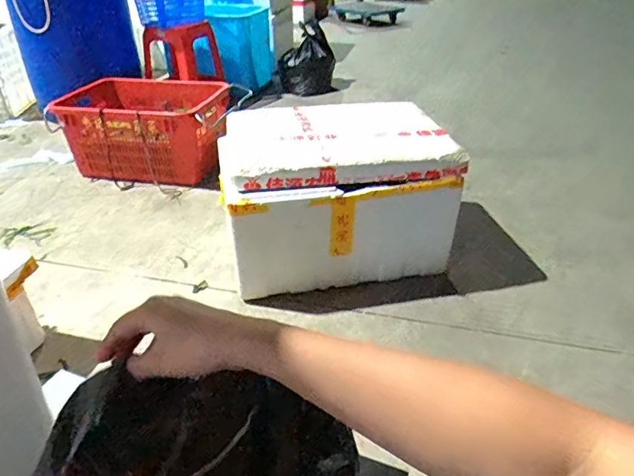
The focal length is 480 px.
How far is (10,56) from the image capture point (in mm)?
2173

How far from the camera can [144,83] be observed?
6.154ft

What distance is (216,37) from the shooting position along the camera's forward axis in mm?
2325

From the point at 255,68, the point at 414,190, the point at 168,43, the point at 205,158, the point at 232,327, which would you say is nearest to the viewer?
the point at 232,327

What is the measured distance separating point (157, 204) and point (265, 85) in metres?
1.20

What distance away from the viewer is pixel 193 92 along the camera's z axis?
1.91 meters

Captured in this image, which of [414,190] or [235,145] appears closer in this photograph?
[414,190]

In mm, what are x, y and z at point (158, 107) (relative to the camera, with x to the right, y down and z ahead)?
(-643, -531, 1933)

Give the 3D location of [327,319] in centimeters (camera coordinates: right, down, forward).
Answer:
(2.6, 19.7, 115.2)

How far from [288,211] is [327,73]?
1580mm

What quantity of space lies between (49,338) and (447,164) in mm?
1024

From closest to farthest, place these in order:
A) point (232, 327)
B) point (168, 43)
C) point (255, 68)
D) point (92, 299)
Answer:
point (232, 327) < point (92, 299) < point (168, 43) < point (255, 68)

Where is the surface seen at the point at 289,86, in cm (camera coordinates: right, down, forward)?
(-14.6, -79.5, 250.8)

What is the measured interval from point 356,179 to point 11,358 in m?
0.79

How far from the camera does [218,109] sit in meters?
1.76

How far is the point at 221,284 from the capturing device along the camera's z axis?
1.26 metres

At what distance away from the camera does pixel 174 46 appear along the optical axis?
2144mm

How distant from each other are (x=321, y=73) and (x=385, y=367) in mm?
2308

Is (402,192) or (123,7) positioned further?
(123,7)

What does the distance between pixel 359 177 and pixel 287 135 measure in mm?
250

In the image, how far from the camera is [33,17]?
200.4cm

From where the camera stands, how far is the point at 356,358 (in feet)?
1.06
